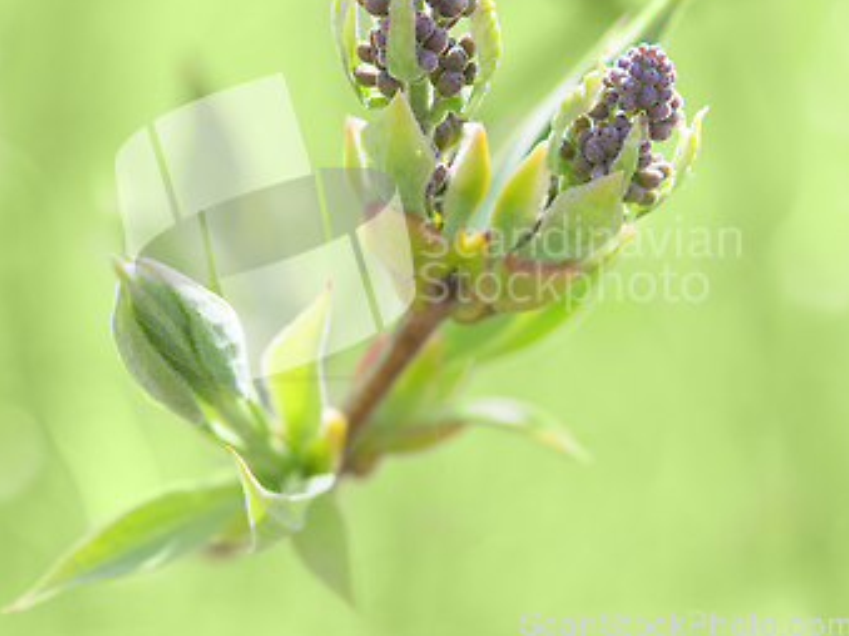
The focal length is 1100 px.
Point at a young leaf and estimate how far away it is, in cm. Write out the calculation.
Pixel: (141, 539)
Edge pixels: (6, 609), (241, 492)
Size in pixels = sqrt((241 - 6)^2 + (609 - 492)^2) = 263 px
Physical size: about 3.1 cm
Depth = focal length * physical size / size in pixels = 1100 * 3.1 / 263 = 13.0 cm
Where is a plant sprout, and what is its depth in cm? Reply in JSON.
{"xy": [449, 271], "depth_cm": 12.0}
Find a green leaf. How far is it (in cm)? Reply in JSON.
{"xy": [592, 58], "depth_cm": 13.8}
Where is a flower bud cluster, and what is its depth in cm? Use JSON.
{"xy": [432, 3], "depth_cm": 10.9}
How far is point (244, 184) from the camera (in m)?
0.15
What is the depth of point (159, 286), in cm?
11.3
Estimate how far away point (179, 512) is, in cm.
13.2
